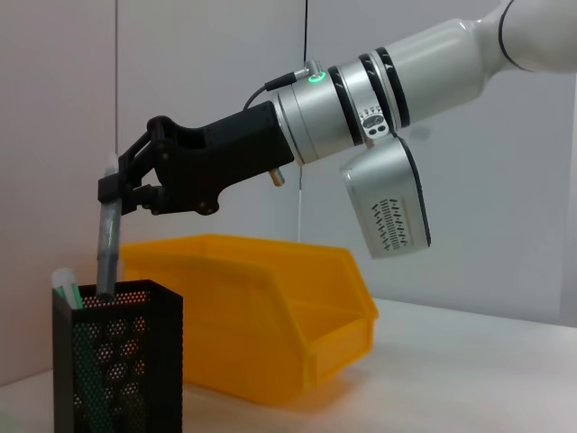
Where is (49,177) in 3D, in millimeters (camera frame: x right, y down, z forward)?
(-212, -38, 503)

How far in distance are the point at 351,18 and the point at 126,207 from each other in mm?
617

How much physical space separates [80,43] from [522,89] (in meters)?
0.571

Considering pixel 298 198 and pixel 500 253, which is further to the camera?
pixel 298 198

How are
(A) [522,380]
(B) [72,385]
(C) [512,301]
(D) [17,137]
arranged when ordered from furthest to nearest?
(C) [512,301] → (A) [522,380] → (D) [17,137] → (B) [72,385]

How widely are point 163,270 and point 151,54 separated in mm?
260

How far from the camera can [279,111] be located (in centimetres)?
35.7

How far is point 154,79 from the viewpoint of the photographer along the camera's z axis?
0.613 meters

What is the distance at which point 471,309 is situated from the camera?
31.07 inches

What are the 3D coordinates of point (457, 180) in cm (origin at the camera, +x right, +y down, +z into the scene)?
(25.4, -5.5, 80.0)

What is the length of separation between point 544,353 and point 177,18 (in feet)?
1.847

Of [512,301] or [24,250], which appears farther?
[512,301]

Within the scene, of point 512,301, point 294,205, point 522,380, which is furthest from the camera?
point 294,205

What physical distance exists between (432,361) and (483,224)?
0.282 m

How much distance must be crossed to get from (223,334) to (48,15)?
12.71 inches

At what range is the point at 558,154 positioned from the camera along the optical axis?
2.438 ft

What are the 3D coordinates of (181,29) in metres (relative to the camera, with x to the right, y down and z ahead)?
(-0.118, -0.222, 0.649)

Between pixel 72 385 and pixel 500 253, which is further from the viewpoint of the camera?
pixel 500 253

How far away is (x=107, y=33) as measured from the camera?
55.5cm

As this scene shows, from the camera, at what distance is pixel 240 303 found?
443mm

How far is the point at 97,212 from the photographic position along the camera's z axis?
1.815ft

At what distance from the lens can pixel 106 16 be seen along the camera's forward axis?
553 millimetres

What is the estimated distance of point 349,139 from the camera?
1.190ft
